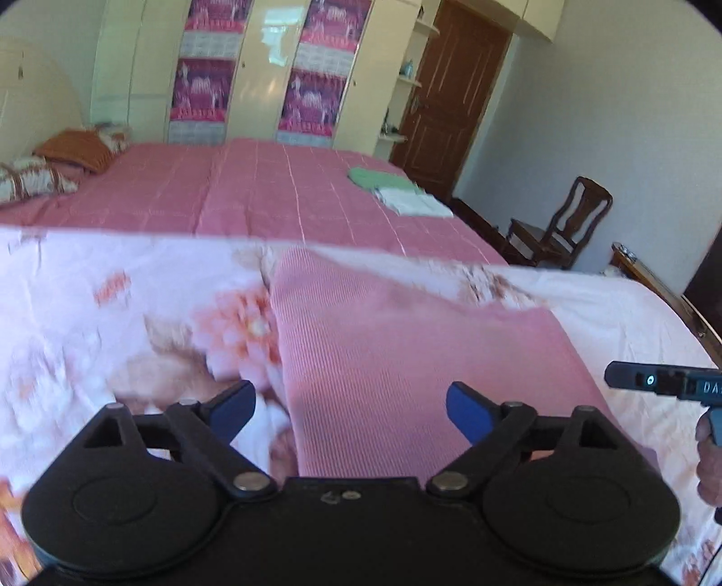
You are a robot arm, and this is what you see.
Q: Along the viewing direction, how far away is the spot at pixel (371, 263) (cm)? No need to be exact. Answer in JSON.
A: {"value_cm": 32}
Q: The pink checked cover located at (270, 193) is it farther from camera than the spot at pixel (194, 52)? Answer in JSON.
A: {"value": false}
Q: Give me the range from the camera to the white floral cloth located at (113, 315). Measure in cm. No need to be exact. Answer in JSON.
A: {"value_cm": 19}
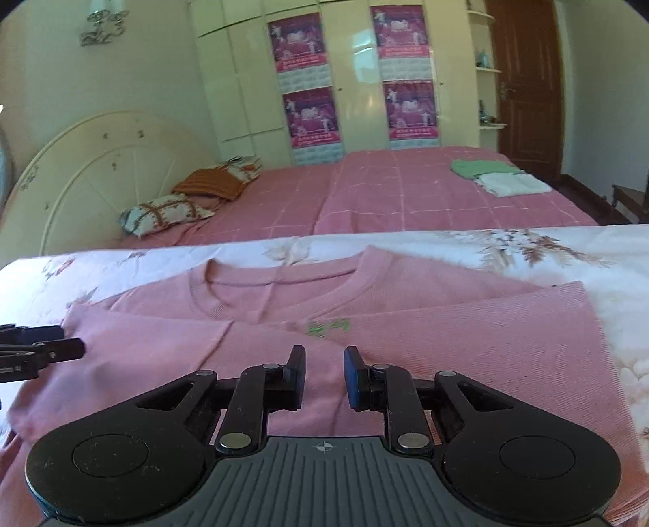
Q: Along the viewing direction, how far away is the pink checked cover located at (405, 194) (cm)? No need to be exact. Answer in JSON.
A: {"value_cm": 103}
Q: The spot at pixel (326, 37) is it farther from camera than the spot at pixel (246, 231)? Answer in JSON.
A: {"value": true}
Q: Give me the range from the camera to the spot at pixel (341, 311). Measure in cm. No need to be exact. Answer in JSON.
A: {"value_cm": 22}
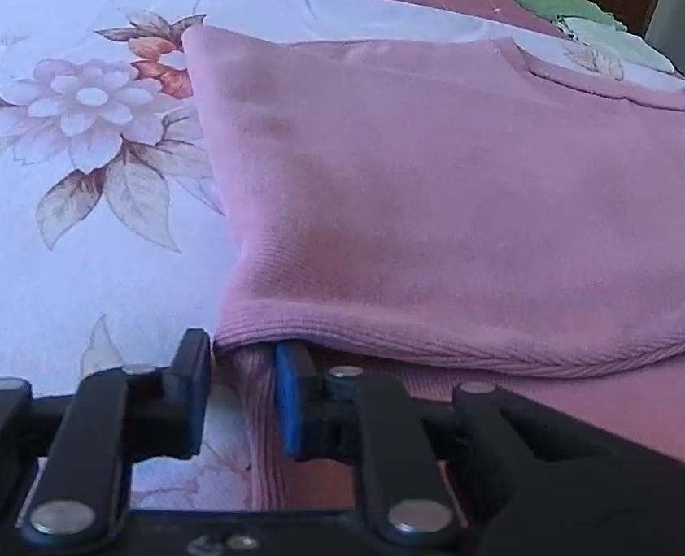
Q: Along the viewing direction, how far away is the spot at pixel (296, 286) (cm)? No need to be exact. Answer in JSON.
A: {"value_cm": 16}
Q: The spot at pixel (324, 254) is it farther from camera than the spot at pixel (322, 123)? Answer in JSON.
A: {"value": false}
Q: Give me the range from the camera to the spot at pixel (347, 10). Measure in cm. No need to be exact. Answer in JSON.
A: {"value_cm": 35}
